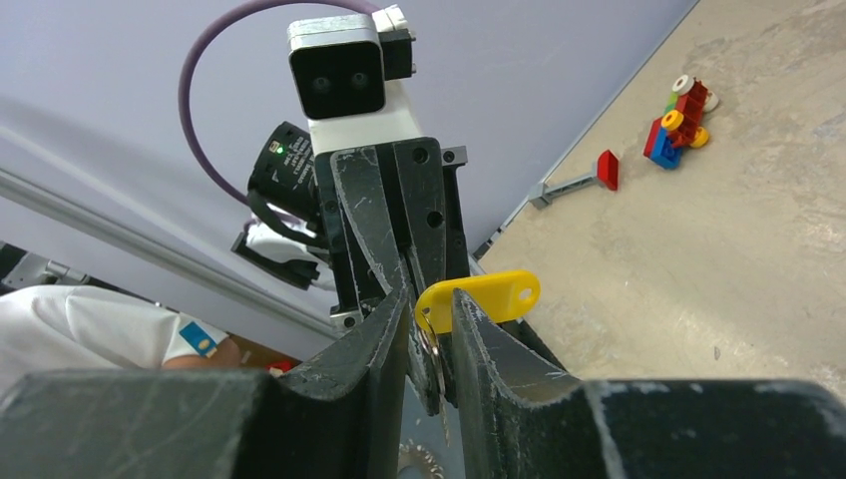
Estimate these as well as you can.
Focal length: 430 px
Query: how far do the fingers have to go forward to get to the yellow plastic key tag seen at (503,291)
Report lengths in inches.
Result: ~0.5 in
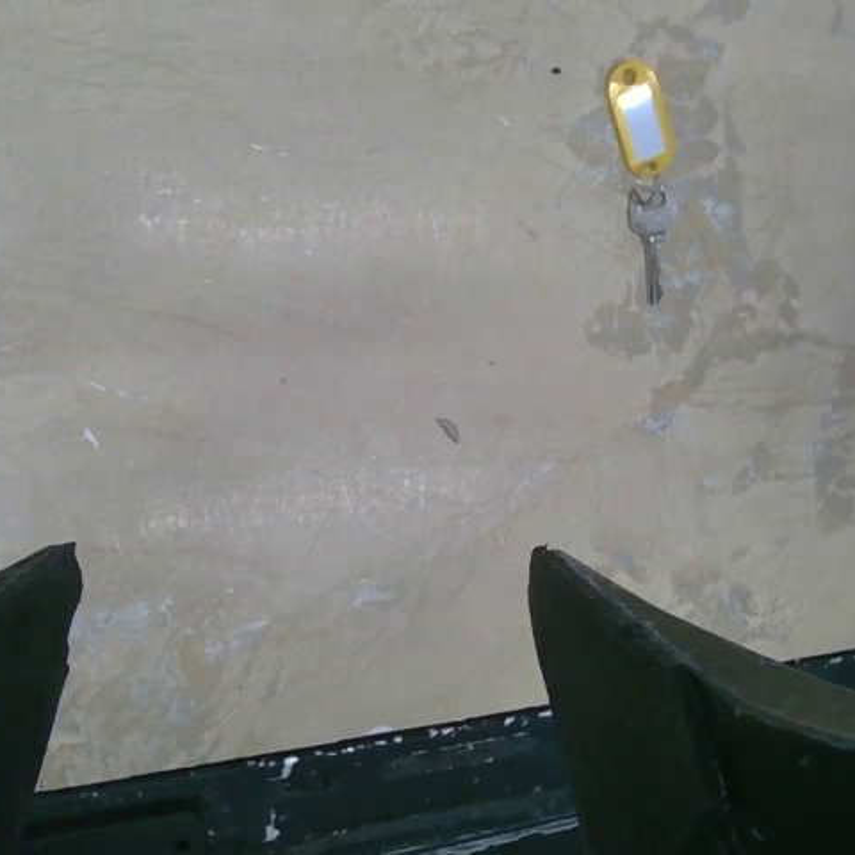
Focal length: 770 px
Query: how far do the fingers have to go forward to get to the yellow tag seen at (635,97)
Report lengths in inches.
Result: ~9.6 in
